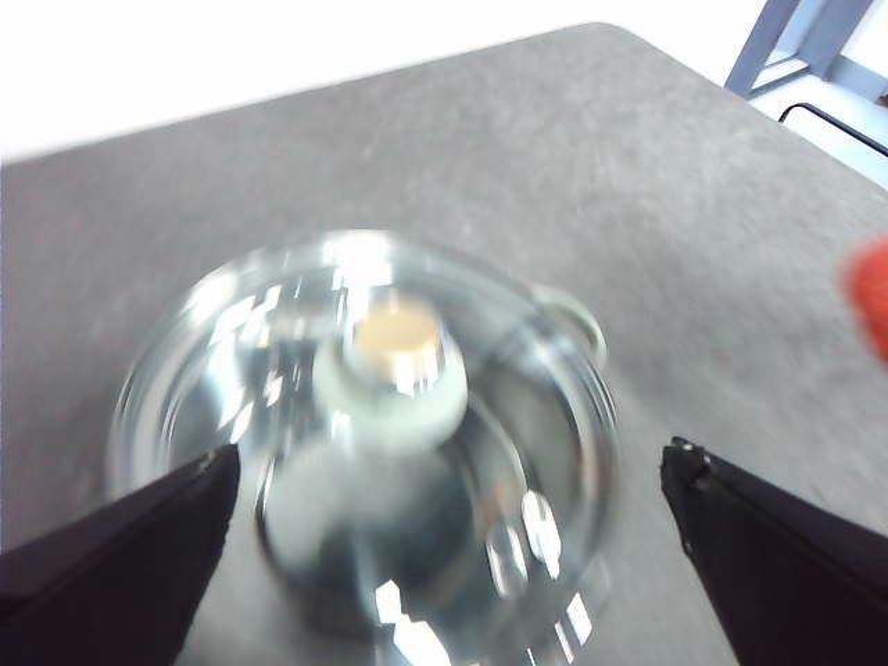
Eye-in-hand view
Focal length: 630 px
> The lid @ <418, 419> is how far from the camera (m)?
0.287 metres from the camera.
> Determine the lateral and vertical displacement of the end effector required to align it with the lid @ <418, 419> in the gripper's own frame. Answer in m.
Shift 0.016 metres left and 0.066 metres down.
